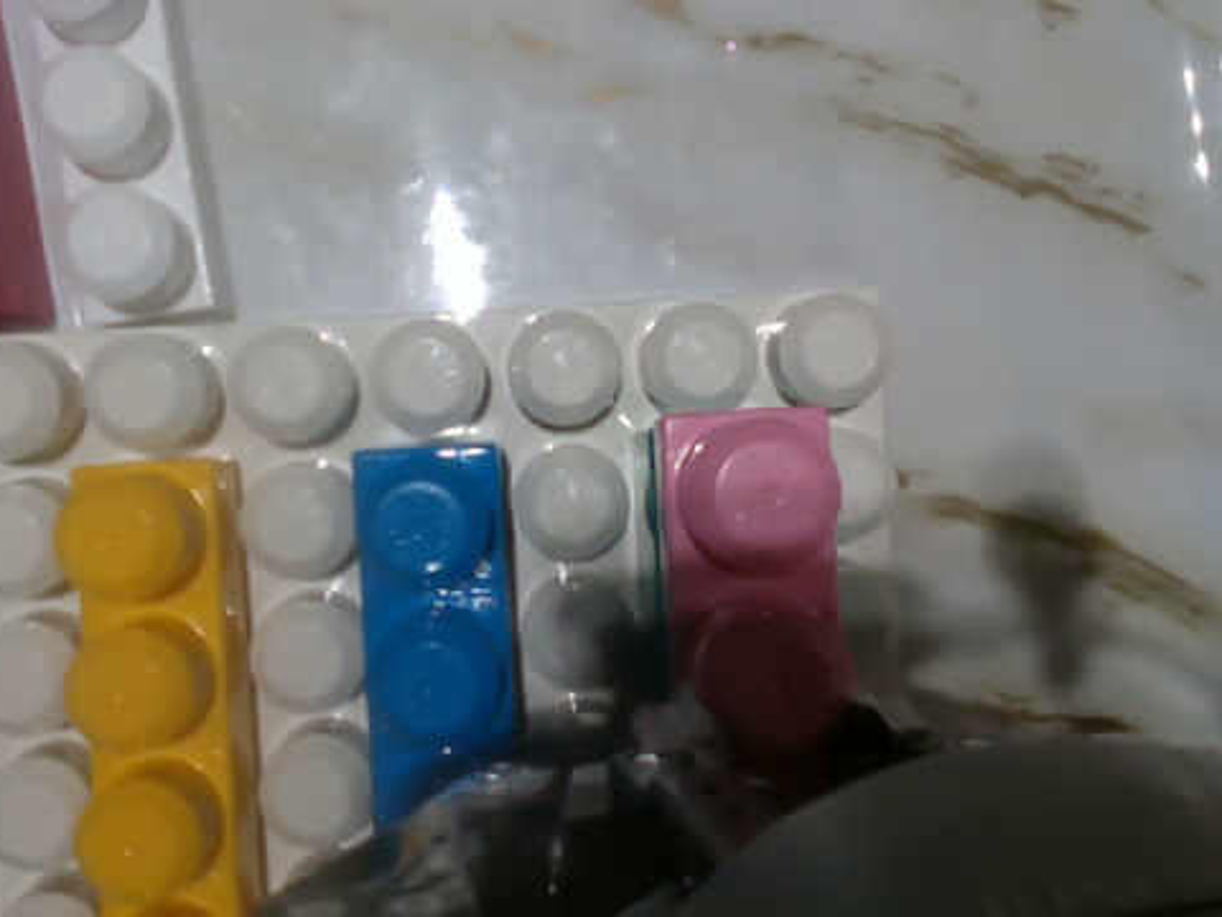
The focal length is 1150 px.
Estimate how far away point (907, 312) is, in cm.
30.5
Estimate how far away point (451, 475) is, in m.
0.231
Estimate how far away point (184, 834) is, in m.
0.237
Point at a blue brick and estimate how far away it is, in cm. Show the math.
Location: (436, 612)
Edges: (365, 638), (512, 630)
Span in the image = √((512 − 365)² + (638 − 630)²) = 147 px
Actual span ≈ 3.1 cm
Depth = focal length × actual span / span in the image = 1150 × 3.1 / 147 = 24.3 cm
